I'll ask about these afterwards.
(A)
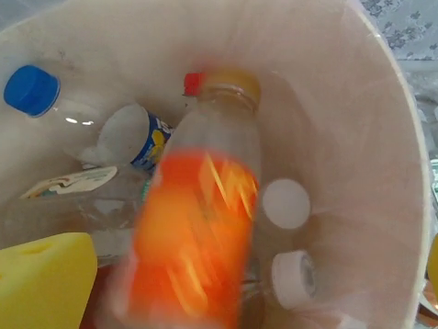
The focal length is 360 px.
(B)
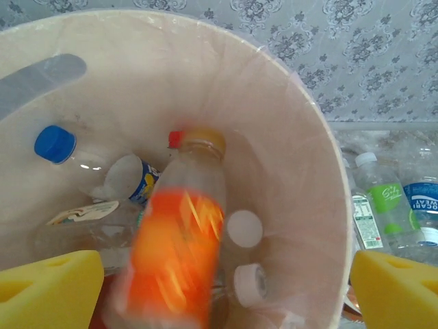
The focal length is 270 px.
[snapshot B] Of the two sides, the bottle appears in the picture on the left.
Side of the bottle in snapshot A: left.
